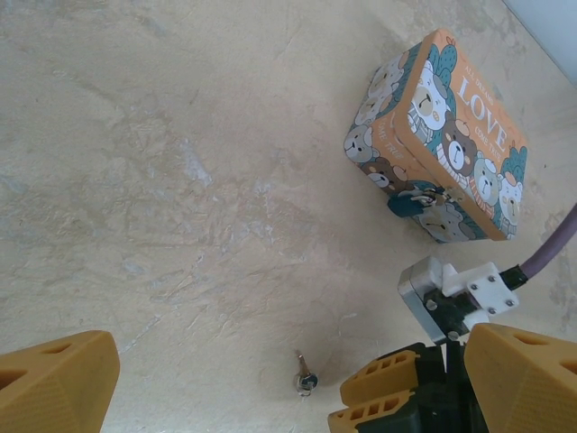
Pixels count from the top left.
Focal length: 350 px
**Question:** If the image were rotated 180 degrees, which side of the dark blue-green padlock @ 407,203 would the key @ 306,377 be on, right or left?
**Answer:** Right.

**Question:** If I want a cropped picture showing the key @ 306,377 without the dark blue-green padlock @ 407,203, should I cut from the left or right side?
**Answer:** Right.

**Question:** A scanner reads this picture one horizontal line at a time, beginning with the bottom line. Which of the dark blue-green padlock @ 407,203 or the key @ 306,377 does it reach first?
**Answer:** The key.

